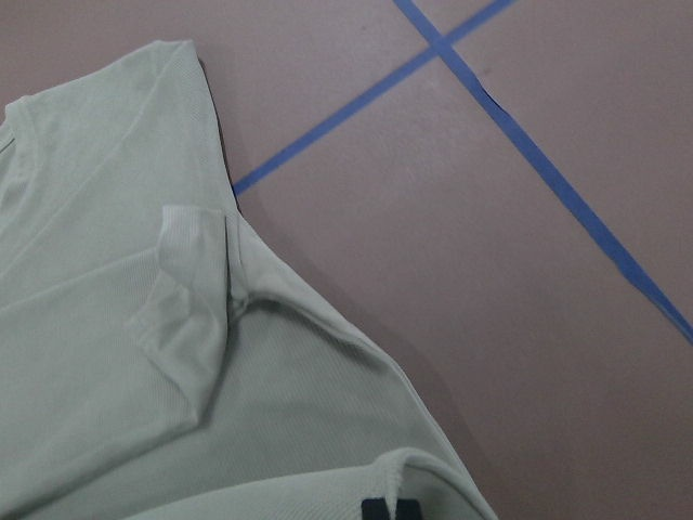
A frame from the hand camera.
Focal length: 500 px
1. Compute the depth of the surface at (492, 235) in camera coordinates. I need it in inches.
11.6
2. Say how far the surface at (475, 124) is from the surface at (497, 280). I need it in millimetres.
103
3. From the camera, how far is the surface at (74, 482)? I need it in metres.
0.328
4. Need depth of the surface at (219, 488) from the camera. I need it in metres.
0.299
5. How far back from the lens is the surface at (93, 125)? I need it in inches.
16.4
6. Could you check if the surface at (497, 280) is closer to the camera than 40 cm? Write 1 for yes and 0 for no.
1
